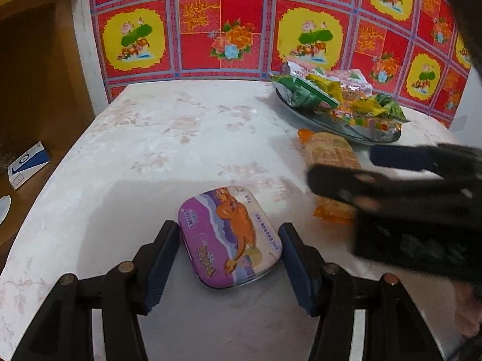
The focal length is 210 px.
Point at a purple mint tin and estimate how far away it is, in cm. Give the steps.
Location: (232, 244)
Endpoints: (188, 251), (269, 221)
Size in pixels = √((269 − 188)² + (251 − 221)²) = 86 px
Actual size ≈ 4.6 cm
Distance from the camera = focal length × actual size ÷ size in pixels = 210 × 4.6 ÷ 86 = 11.2 cm
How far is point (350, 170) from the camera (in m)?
0.093
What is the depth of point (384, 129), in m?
0.173
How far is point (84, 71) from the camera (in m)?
0.305
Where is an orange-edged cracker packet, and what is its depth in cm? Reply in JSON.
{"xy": [325, 149], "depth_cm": 15.4}
